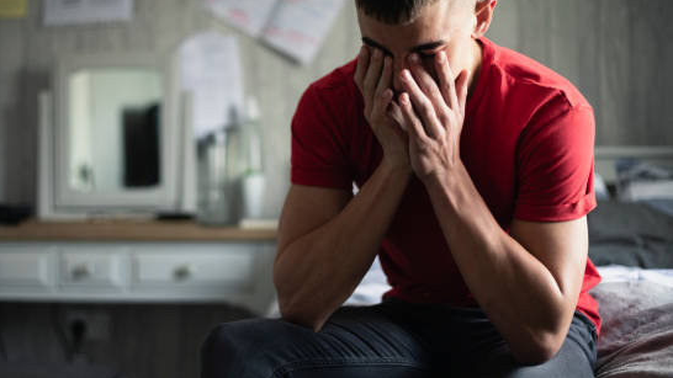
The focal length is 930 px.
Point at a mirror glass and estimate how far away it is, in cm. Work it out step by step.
Pixel: (114, 128)
Edges: (110, 190), (118, 68)
Size in pixels = sqrt((118 - 110)^2 + (190 - 68)^2) = 122 px
True size ≈ 27.5 cm
Depth = focal length * true size / size in pixels = 930 * 27.5 / 122 = 209.6 cm
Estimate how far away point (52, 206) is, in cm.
209.7
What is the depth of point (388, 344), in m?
1.232
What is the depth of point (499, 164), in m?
1.257
